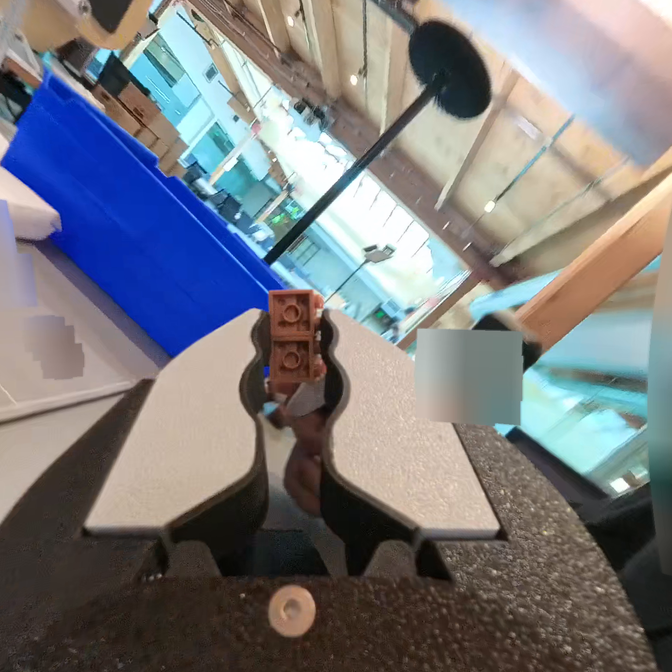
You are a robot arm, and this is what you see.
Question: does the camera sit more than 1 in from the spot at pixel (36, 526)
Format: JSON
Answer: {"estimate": true}

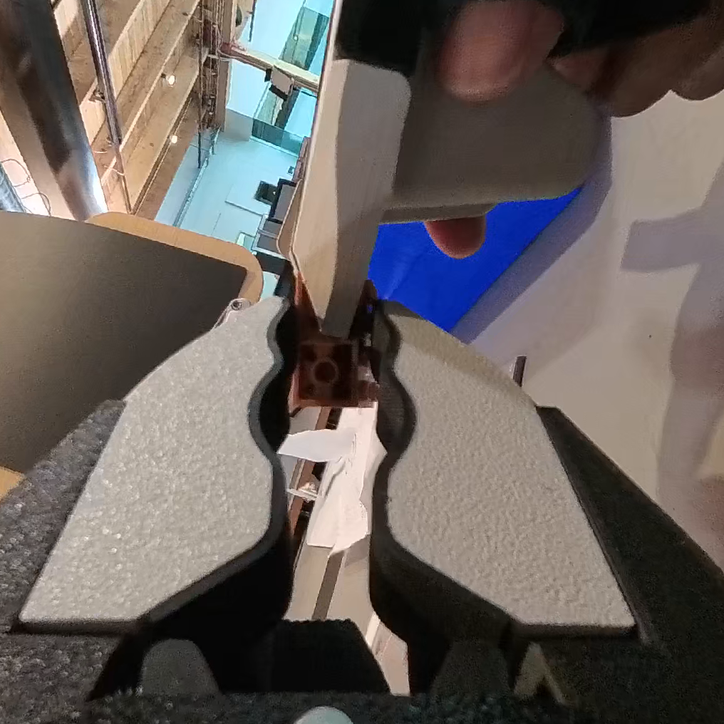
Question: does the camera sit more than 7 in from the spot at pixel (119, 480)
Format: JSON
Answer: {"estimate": false}

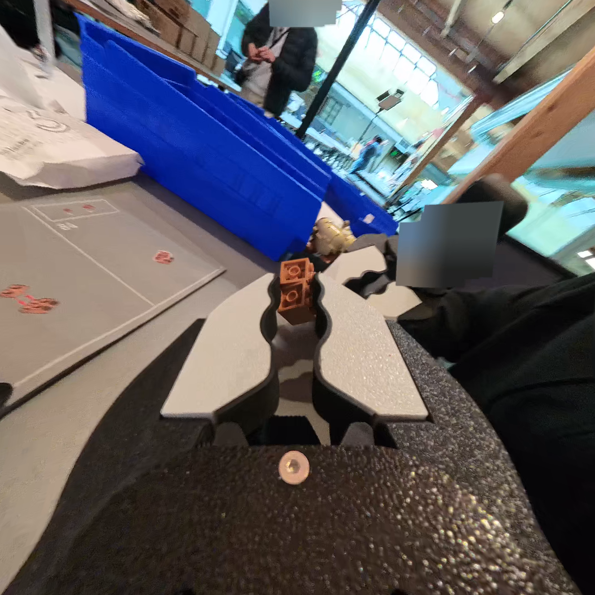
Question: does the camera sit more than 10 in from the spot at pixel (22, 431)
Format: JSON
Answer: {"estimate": false}

